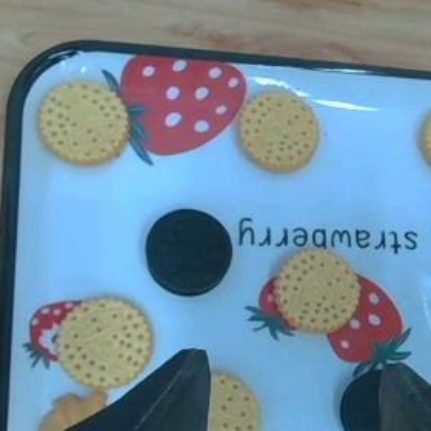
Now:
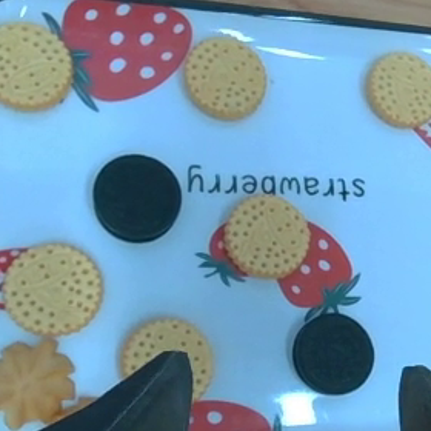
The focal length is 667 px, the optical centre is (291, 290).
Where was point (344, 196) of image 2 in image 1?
[395, 249]
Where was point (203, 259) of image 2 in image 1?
[253, 312]
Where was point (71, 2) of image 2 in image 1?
[129, 59]
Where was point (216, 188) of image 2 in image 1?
[266, 241]
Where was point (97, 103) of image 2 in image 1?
[152, 158]
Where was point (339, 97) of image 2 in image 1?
[392, 149]
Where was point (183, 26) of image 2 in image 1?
[238, 81]
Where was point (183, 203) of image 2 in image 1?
[234, 257]
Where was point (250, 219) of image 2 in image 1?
[300, 273]
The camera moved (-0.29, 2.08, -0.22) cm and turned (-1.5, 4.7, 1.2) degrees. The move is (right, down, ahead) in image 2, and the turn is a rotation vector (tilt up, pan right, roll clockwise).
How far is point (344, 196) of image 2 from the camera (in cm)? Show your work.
In image 1: (395, 249)
Lens distortion: small
Corrected for the turn = (395, 249) rotated by (1.5, -4.7, -1.2) degrees = (339, 230)
Parallax in y = 230 - 196 = 34 px
Pixels from centre = 230 - 290 = -60 px
Depth = (focal length * move down - pixels from centre * move ahead) / parallax = (667 * 2.08 - (-60) * (-0.22)) / 34 = (1387.36 - 13.2) / 34 = 1374.16 / 34 = 40.4 cm
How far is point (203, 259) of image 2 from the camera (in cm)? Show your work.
In image 1: (253, 312)
Lens distortion: small
Corrected for the turn = (253, 312) rotated by (1.5, -4.7, -1.2) degrees = (198, 296)
Parallax in y = 296 - 259 = 37 px
Pixels from centre = 296 - 290 = 6 px
Depth = (focal length * move down - pixels from centre * move ahead) / parallax = (667 * 2.08 - 6 * (-0.22)) / 37 = (1387.36 - (-1.32)) / 37 = 1388.68 / 37 = 37.5 cm
